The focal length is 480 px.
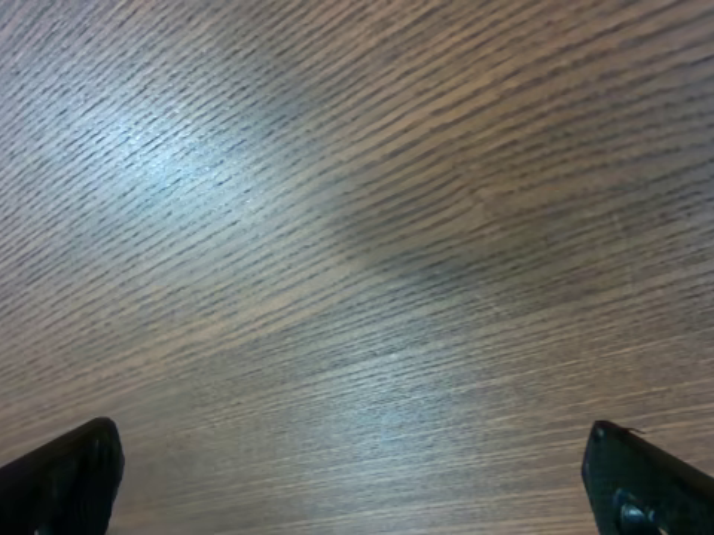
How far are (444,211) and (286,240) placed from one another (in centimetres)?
4.5

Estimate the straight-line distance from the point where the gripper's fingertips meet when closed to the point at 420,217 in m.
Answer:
0.059

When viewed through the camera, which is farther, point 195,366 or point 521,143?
point 195,366

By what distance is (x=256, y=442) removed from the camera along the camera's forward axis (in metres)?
0.180

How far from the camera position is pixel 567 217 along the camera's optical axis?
11.6 cm

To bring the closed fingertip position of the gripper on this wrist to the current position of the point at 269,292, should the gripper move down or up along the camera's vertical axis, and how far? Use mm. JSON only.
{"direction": "up", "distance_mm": 27}

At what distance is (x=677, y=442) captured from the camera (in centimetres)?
13.6

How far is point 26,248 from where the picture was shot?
6.47 inches

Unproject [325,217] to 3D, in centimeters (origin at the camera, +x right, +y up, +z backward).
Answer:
(-0.9, 1.4, -13.1)

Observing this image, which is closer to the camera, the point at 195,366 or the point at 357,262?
the point at 357,262

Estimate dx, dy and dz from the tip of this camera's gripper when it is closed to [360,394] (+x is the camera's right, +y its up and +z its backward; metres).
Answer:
(0.002, -0.007, -0.062)

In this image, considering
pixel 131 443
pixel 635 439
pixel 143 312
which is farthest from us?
pixel 131 443

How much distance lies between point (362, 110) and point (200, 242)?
0.211 ft

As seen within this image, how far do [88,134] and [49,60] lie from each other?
2.1 centimetres

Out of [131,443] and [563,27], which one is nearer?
[563,27]

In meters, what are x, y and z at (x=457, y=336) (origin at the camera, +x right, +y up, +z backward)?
(0.029, -0.020, -0.138)

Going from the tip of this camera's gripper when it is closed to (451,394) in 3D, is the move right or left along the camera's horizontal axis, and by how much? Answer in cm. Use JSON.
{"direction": "right", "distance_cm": 3.0}

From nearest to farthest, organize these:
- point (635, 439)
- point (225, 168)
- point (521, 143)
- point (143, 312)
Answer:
point (635, 439)
point (521, 143)
point (225, 168)
point (143, 312)

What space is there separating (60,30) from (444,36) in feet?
0.329

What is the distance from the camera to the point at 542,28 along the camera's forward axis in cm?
10.0

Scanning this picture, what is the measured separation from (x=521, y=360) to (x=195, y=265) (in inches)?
3.98

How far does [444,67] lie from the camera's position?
10.8 centimetres

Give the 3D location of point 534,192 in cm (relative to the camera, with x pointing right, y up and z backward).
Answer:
(4.2, 1.8, -11.5)

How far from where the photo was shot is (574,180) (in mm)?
112

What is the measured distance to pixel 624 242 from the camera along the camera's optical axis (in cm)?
11.5

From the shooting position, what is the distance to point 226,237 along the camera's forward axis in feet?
0.466
